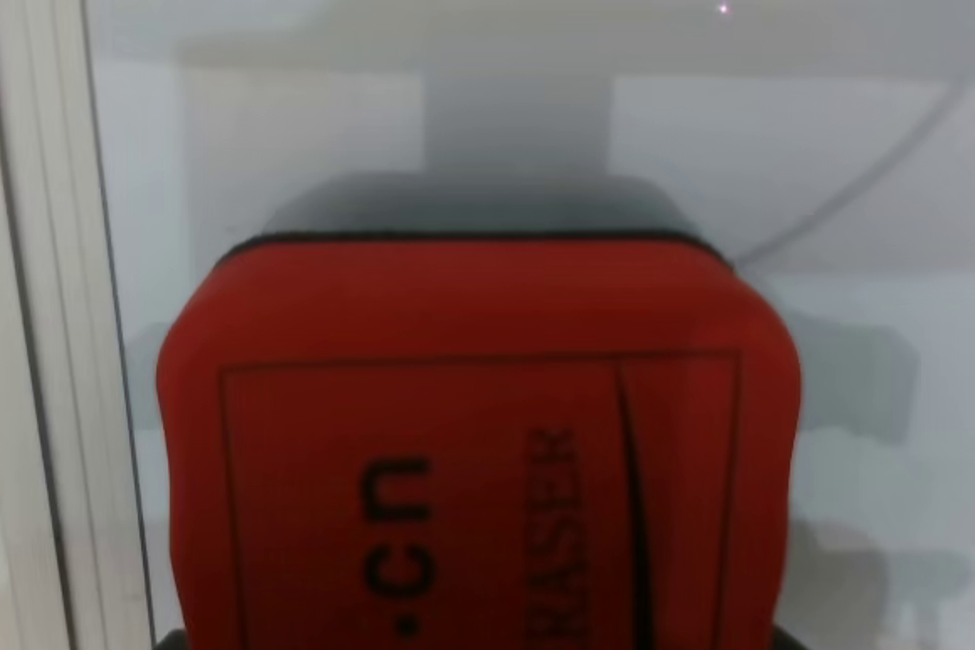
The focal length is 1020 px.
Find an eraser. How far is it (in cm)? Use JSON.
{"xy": [479, 523], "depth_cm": 8.9}
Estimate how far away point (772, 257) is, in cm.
11.3
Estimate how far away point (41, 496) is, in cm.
12.4
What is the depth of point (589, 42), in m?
0.105
